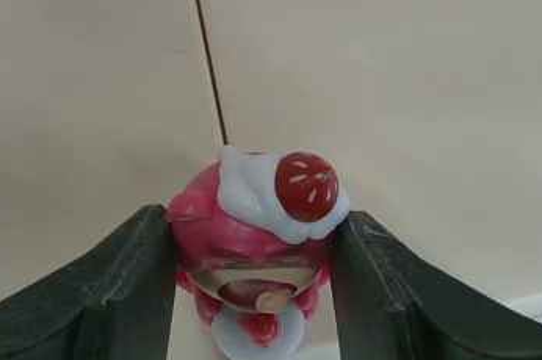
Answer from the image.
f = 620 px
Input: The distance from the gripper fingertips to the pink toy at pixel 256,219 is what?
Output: 0.026 m
